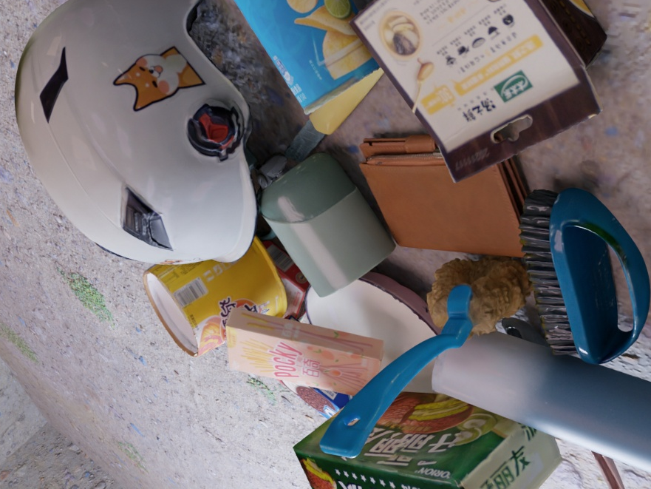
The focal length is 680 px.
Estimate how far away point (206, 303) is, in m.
0.69
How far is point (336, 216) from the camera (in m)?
0.56
